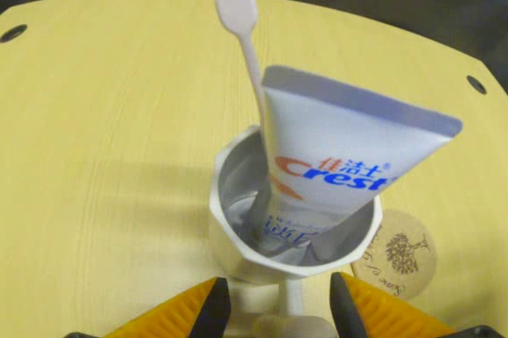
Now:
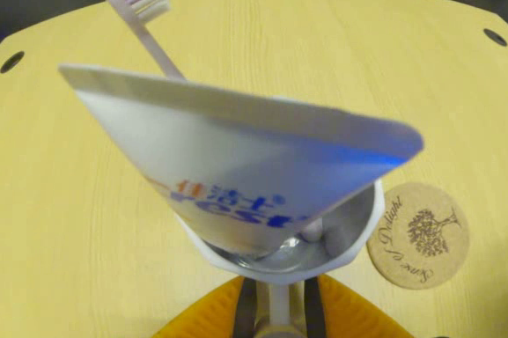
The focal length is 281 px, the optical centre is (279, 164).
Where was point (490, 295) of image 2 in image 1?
[452, 312]
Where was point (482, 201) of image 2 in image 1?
[448, 229]
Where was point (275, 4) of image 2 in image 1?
[283, 26]
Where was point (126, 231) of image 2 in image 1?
[120, 229]
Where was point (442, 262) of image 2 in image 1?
[413, 280]
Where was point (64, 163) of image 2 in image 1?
[57, 149]
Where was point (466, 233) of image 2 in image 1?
[433, 257]
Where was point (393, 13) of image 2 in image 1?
[388, 51]
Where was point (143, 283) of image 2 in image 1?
[134, 284]
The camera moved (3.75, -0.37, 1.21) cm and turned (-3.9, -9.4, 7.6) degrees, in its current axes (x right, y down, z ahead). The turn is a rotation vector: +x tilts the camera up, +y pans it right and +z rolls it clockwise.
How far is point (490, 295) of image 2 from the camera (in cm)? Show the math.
In image 1: (452, 312)
Lens distortion: too large to triangulate
Depth by eye ≈ 16.9 cm
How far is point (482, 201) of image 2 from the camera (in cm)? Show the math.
In image 1: (448, 229)
Lens distortion: too large to triangulate
Depth by eye ≈ 21.1 cm
